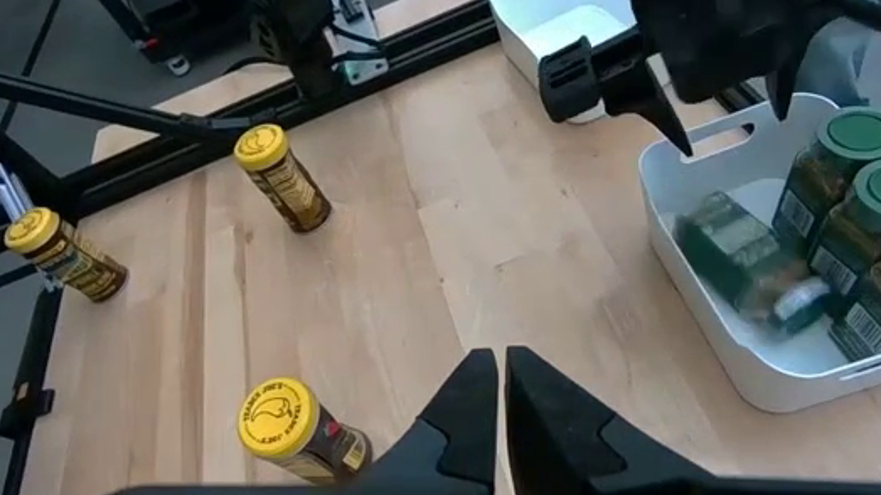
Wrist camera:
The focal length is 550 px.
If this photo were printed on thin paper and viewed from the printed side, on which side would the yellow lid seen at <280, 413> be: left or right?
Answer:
left
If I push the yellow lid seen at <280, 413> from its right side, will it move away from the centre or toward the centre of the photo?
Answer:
away from the centre
